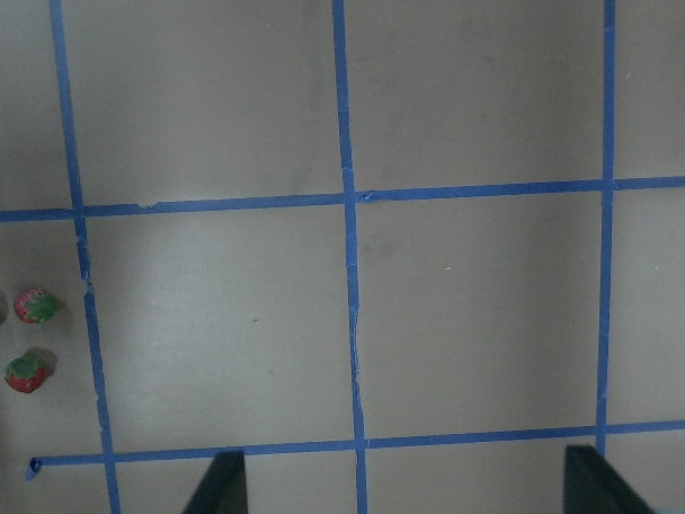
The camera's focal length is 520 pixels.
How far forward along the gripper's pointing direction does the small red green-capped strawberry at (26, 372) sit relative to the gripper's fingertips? 12.0 inches
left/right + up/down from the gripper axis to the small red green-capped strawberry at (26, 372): 12.6 inches left; 2.6 inches down
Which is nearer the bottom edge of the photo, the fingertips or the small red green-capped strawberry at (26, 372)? the fingertips
